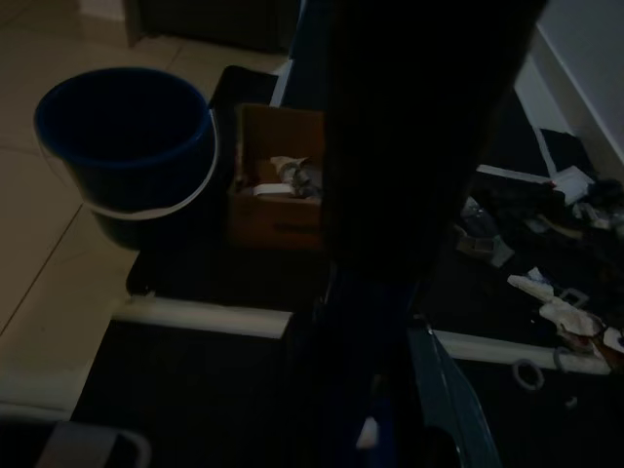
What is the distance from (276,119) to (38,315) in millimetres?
649

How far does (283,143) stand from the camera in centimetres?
102.3

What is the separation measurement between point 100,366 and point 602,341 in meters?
1.043

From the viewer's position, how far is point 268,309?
819 millimetres

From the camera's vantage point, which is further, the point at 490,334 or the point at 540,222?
the point at 540,222

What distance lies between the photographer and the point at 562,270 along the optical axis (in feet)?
3.376

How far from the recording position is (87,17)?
1245mm

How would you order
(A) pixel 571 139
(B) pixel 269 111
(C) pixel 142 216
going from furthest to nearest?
(A) pixel 571 139
(B) pixel 269 111
(C) pixel 142 216

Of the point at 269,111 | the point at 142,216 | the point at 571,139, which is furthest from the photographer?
the point at 571,139

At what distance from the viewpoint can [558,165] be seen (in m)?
1.325

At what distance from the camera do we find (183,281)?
822mm

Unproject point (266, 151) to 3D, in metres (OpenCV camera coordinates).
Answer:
(-0.125, -0.214, 1.039)

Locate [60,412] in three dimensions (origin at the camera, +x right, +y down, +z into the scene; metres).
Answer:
(-0.419, 0.296, 0.654)

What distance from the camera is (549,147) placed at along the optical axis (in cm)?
137.5

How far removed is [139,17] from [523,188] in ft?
4.451

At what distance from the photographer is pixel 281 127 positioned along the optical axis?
0.988m

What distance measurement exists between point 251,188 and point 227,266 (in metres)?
0.229

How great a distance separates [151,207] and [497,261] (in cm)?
81.9

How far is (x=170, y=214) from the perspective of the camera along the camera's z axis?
2.552 feet

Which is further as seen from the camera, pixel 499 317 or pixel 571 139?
pixel 571 139

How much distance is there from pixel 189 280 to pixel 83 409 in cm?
28.6

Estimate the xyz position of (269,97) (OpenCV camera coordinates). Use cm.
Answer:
(-14.5, -43.9, 127.8)

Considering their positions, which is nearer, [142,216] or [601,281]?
[142,216]
